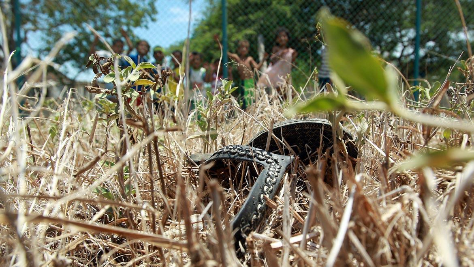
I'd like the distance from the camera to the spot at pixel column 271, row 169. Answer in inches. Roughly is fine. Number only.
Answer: 19
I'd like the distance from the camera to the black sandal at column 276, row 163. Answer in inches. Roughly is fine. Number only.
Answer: 20
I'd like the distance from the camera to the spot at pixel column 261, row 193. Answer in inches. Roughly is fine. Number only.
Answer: 18
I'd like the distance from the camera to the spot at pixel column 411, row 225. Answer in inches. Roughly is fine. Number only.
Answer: 16
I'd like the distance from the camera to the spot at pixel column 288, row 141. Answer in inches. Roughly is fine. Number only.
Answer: 23
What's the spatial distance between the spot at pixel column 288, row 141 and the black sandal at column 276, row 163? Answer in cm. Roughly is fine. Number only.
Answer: 9
